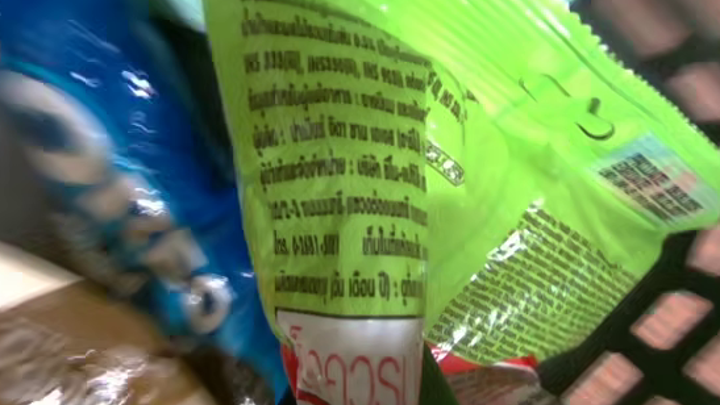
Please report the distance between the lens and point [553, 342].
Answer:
142 mm
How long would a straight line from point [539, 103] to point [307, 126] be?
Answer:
81 mm
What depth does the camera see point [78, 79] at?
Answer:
111 mm
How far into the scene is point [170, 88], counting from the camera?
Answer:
120 mm
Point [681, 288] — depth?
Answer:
140 mm
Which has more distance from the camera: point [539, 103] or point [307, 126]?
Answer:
point [539, 103]
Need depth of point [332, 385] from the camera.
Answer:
64 mm
